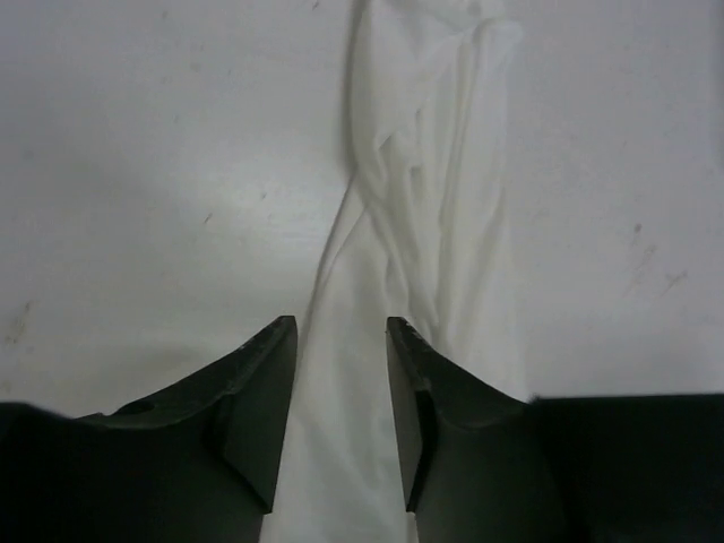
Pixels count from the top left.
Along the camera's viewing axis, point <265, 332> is 128 mm out.
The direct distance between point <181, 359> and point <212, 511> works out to 138 mm.
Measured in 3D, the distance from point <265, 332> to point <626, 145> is 397 mm.
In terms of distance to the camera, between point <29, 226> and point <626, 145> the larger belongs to point <626, 145>.
